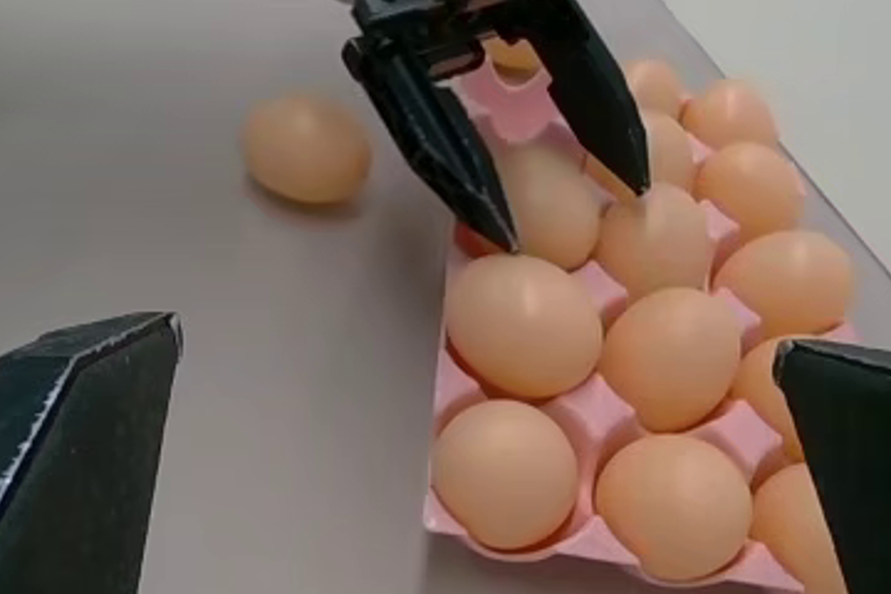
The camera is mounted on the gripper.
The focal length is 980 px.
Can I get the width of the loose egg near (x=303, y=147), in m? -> Approx. 0.048 m.
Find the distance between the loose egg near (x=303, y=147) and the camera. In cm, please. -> Approx. 34.3 cm.
